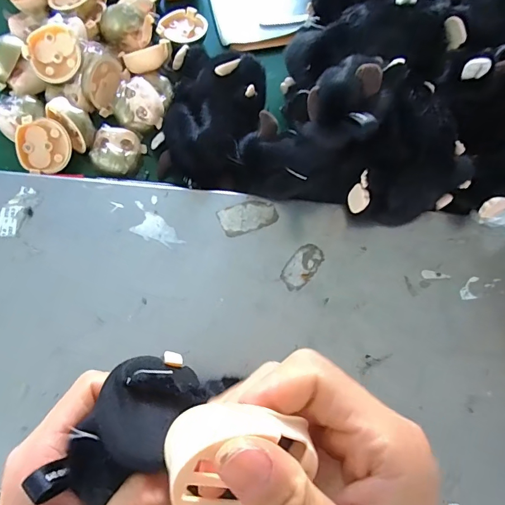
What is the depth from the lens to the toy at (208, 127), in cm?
38.7
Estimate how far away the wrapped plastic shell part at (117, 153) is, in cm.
38.7
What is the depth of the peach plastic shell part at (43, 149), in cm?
37.7
